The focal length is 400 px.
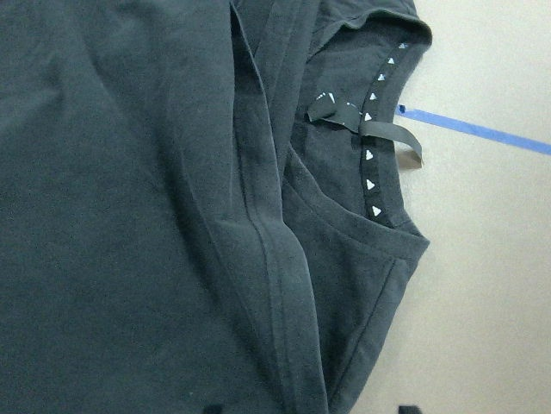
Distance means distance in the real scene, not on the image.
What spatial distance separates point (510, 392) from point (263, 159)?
0.19 meters

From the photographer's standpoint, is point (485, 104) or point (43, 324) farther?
point (485, 104)

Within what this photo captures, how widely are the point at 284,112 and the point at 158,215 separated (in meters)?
0.11

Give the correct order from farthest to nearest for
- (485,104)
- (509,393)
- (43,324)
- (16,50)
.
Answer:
(485,104) > (16,50) > (509,393) > (43,324)

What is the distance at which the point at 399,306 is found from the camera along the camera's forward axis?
9.21 inches

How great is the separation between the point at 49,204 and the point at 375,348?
19.4 cm

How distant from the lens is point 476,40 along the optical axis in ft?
1.09

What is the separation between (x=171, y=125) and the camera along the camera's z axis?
235mm

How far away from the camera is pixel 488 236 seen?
260 mm

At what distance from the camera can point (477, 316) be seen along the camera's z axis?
237mm

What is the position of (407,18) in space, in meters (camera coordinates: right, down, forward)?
(0.106, -0.151, 0.321)

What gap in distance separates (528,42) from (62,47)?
0.37 metres

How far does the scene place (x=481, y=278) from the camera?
0.812 feet

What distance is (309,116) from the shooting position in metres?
0.28

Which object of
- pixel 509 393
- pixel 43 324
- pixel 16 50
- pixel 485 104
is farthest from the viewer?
pixel 485 104

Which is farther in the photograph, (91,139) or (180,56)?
(180,56)

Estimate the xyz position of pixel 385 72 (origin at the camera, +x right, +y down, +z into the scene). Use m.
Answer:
(0.083, -0.102, 0.304)

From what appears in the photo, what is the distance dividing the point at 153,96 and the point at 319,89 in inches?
4.58

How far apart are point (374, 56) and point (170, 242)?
0.21 metres

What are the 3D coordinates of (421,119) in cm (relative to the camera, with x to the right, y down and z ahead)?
(10.7, -6.4, 29.5)

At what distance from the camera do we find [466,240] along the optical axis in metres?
0.26

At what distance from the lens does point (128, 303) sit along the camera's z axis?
20.4 cm

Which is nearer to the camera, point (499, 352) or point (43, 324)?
point (43, 324)
